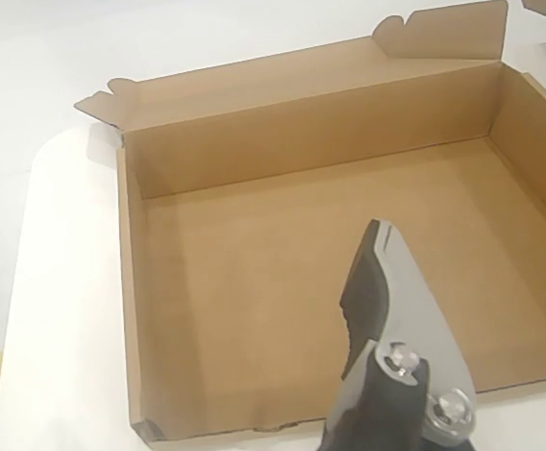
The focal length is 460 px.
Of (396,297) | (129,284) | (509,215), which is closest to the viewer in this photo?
(396,297)

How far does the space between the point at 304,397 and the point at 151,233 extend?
173 mm

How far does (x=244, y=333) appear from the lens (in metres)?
0.335

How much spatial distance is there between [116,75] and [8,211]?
0.718 m

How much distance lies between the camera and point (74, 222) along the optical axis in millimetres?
393

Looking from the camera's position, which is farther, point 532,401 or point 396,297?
point 532,401

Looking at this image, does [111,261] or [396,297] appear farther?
[111,261]

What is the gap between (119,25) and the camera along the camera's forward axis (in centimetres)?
194.8

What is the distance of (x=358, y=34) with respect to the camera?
5.935 ft

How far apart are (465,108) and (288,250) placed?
0.626 ft

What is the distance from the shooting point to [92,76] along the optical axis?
173.6 cm

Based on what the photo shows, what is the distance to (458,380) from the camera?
0.096 metres

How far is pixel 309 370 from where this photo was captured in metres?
0.323

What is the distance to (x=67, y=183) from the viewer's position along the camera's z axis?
0.421m

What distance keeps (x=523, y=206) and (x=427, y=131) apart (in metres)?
0.092

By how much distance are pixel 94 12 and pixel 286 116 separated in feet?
6.776

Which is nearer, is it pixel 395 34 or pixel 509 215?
pixel 509 215

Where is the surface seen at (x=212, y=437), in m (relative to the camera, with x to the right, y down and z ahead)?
(-0.035, 0.129, 0.284)

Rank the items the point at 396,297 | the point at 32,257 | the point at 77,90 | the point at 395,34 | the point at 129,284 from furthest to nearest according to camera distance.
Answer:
the point at 77,90 > the point at 395,34 > the point at 32,257 > the point at 129,284 > the point at 396,297

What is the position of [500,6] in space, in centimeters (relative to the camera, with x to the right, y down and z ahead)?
(18.5, -18.1, 42.4)

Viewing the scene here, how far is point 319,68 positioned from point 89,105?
0.787 feet

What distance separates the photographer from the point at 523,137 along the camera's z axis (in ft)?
1.343

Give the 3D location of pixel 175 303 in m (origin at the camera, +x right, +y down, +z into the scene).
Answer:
(-0.072, 0.059, 0.347)
